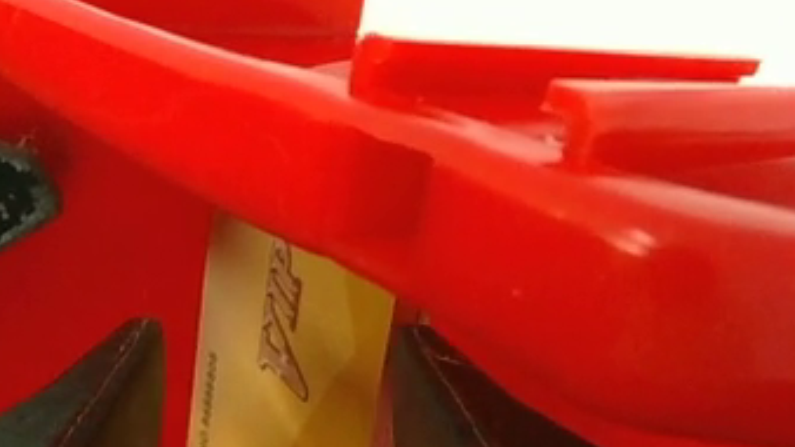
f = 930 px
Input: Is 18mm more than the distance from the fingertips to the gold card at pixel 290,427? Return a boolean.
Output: False
